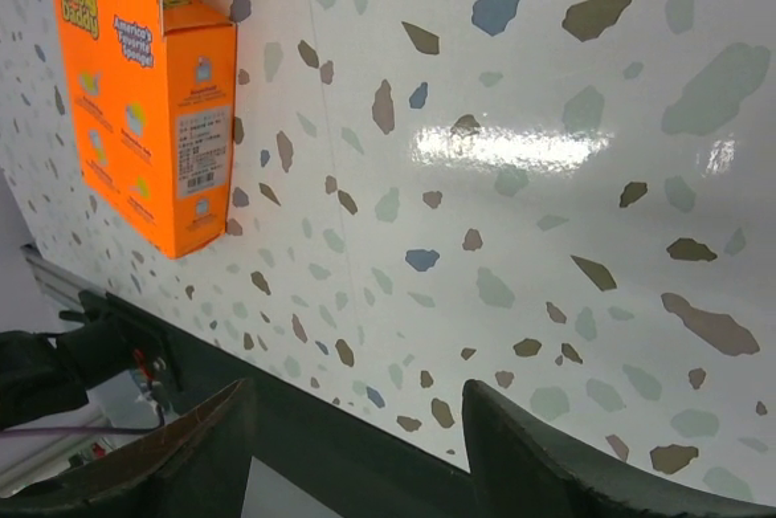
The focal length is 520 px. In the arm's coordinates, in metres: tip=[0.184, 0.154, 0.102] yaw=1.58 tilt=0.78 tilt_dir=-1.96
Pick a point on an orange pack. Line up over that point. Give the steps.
Orange pack: at (147, 62)
Where the gripper would land: (519, 272)
Error right in the picture ≈ -0.175 m
Error up in the picture ≈ 0.065 m
Picture right, in the arm's axes = (cos(yaw), sin(yaw)) = (cos(1.58), sin(1.58)) = (-0.009, 1.000)
Picture up, in the arm's axes = (-sin(yaw), cos(yaw)) = (-1.000, -0.009)
Move = error right × picture right + error up × picture up = -0.175 × (-0.009, 1.000) + 0.065 × (-1.000, -0.009) = (-0.063, -0.176) m
Target = tip + move = (0.184, 0.154) + (-0.063, -0.176) = (0.121, -0.022) m
Distance to move = √((-0.063)² + (-0.176)²) = 0.187 m
Lined up to begin with (within 0.02 m)? 0.187 ≥ 0.02, so no
